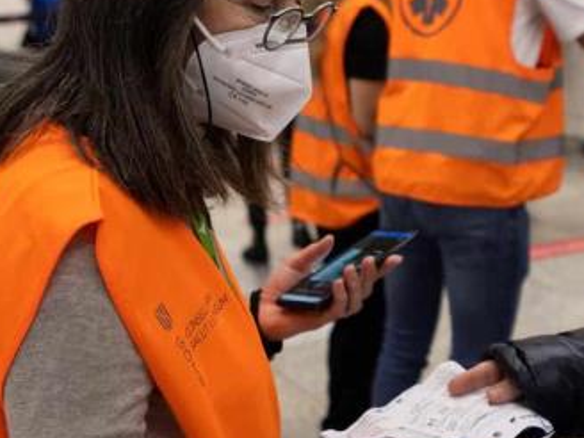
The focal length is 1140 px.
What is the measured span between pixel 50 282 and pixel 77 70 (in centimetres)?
27

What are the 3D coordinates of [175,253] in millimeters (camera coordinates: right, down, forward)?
(-117, 35, 1184)

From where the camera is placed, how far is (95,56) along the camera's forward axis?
123 cm

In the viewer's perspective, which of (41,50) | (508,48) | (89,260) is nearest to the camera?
(89,260)

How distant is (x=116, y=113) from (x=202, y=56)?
0.15 metres

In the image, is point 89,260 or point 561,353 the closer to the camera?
point 89,260

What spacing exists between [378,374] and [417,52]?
89 cm

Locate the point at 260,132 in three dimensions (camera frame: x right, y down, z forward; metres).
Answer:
(-0.04, -0.11, 1.43)

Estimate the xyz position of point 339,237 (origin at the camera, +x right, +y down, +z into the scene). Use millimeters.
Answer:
(147, 57, 3493)

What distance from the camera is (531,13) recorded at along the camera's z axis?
2891 millimetres

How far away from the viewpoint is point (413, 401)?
143 cm

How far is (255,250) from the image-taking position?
229 inches

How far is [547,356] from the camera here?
139 cm

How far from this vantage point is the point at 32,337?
110 centimetres

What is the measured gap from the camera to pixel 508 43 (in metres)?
2.88

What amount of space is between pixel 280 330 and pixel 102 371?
2.15 ft

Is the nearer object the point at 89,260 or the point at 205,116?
the point at 89,260

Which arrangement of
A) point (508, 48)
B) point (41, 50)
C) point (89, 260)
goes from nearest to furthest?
point (89, 260), point (41, 50), point (508, 48)

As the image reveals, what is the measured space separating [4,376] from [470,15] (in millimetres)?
2012

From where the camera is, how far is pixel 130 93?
121 cm

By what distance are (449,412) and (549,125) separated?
1747 millimetres

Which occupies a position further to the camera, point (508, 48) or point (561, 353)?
point (508, 48)

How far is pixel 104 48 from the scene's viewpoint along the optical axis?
122 centimetres
